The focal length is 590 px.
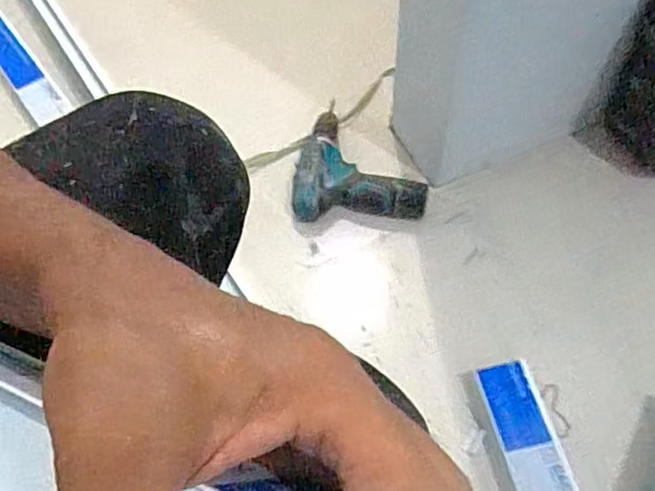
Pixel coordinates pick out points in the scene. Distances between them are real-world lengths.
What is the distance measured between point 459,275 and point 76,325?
65.1 cm

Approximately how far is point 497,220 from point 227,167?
1.705 ft

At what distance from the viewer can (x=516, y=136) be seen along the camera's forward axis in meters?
0.833

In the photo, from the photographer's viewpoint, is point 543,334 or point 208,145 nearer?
point 208,145

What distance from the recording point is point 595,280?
74.4cm

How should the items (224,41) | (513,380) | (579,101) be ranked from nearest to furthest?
(513,380) → (579,101) → (224,41)

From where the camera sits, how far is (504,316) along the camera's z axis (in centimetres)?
73.5

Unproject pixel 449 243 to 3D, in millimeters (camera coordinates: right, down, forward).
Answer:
(165, -3, 799)

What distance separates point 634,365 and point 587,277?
0.119 metres

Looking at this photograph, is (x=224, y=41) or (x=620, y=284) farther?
(x=224, y=41)

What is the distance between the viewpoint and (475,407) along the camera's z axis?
675 millimetres

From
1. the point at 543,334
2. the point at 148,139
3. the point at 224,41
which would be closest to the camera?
the point at 148,139

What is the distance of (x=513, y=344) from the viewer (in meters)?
0.709

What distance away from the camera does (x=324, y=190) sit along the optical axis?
2.682 feet

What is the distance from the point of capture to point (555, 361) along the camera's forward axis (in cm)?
69.6

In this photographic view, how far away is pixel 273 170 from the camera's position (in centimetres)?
86.3

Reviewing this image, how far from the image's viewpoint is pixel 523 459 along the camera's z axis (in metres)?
0.605

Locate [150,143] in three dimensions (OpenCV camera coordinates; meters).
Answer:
(-0.104, -0.060, 0.346)

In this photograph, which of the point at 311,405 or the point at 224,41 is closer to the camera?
the point at 311,405

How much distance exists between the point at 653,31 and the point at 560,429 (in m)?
0.509

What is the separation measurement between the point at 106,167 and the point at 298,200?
1.565 feet

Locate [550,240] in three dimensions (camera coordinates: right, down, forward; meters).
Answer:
(0.296, -0.007, 0.781)

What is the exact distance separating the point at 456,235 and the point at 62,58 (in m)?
0.790
